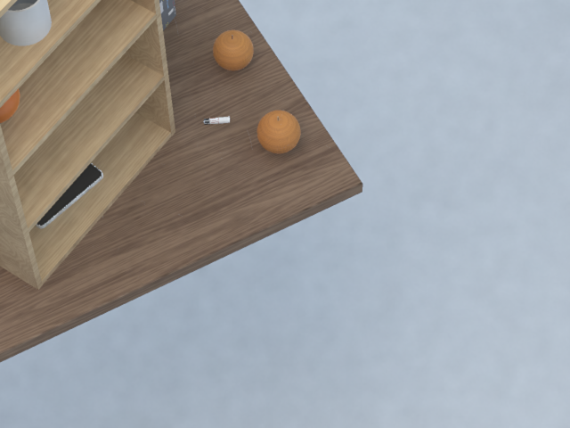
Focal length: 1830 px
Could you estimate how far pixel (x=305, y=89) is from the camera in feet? 14.1
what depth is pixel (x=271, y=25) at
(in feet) 14.4
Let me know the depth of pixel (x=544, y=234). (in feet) 13.3
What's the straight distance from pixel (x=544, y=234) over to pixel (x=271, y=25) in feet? 2.8
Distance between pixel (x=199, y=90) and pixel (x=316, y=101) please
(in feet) 3.8
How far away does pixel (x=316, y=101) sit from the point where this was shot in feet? 14.0
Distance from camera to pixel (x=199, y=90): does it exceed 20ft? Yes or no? no
